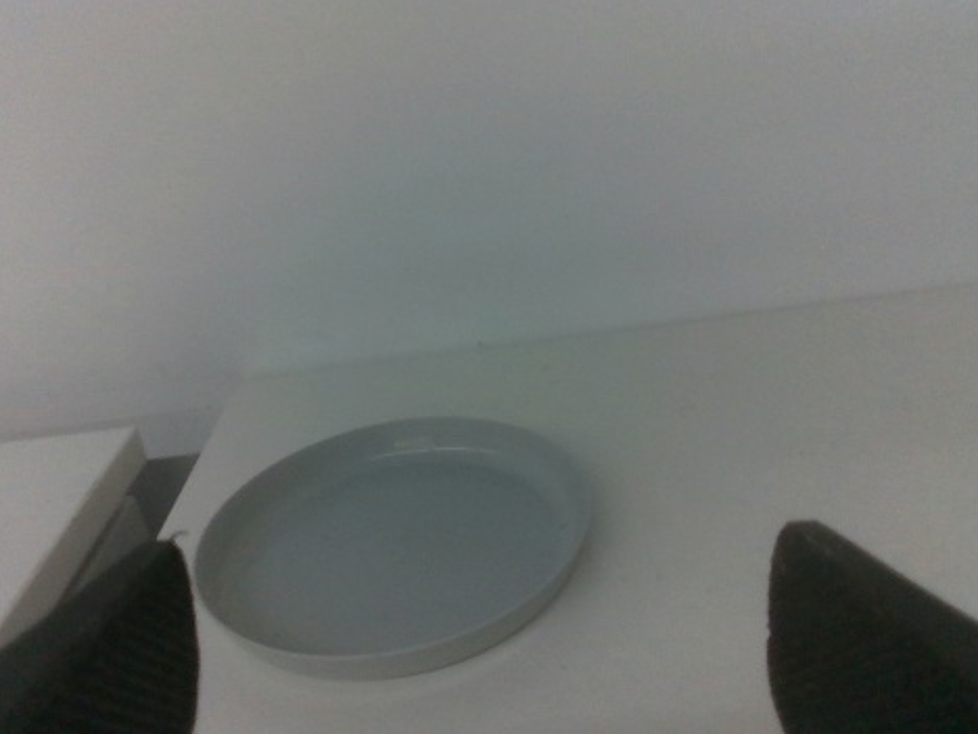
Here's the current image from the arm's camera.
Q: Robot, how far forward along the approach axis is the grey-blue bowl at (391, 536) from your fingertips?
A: 0.320 m.
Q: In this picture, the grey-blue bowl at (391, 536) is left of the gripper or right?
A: From what I can see, left.
